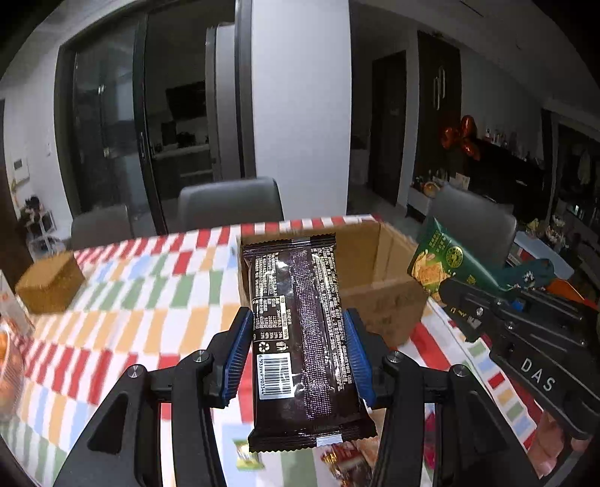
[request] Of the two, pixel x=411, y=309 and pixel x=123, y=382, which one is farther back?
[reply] pixel x=411, y=309
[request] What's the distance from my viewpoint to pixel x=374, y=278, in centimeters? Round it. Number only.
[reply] 41
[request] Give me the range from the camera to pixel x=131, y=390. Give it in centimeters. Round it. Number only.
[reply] 5
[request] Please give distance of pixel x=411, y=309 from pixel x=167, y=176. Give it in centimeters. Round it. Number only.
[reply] 360
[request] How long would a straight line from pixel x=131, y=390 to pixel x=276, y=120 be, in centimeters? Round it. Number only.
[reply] 139
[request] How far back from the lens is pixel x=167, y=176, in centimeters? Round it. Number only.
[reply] 292
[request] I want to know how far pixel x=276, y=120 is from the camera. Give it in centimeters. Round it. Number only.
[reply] 117
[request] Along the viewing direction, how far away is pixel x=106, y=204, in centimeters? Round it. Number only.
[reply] 130
